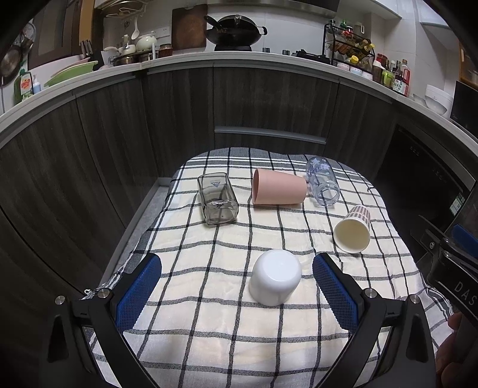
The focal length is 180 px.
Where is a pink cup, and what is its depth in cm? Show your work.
Position in the image: (279, 186)
Edge pixels: (279, 171), (279, 205)
Span in the image = 205 - 171 = 34 px
Actual span ≈ 6.8 cm
Depth = focal length · actual span / span in the image = 180 · 6.8 / 34 = 36.0 cm
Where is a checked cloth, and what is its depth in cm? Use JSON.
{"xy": [209, 328], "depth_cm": 19.9}
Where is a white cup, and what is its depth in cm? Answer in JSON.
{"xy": [274, 277], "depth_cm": 19.8}
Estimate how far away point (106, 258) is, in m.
0.621
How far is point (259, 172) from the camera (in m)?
0.348
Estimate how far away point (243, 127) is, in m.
0.851
